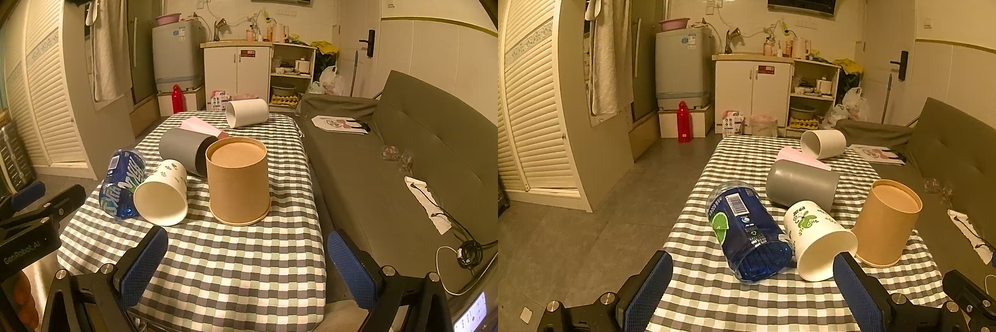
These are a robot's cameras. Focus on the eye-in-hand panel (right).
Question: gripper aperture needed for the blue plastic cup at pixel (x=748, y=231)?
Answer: 6.0 centimeters

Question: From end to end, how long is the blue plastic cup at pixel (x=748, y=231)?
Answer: 12.2 centimeters

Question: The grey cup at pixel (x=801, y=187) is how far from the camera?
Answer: 29.9 centimeters

